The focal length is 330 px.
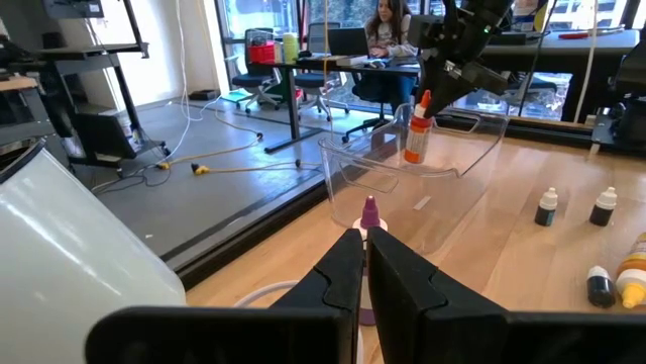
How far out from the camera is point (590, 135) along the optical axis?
24.69 inches

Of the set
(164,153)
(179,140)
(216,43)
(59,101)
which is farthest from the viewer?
(216,43)

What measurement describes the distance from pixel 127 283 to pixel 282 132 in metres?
3.325

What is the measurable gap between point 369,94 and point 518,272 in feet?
8.013

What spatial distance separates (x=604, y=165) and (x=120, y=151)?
2.941 metres

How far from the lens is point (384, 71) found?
6.182ft

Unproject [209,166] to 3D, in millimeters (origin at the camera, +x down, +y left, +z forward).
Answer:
(-157, 975, 2726)

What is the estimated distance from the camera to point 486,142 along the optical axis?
67.7cm

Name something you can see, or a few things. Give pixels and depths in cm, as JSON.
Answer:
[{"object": "tub", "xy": [424, 176], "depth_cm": 31.3}]

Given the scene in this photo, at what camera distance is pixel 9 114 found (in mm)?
2109

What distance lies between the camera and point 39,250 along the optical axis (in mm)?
110

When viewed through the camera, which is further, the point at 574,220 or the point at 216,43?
the point at 216,43

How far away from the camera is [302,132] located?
3.343m

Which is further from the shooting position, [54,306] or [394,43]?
[394,43]

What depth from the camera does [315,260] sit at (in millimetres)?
366

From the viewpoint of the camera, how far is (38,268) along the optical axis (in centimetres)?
10.7

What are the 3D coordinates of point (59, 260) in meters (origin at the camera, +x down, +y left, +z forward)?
(0.026, 0.094, 0.114)

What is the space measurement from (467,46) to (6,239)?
0.471 metres
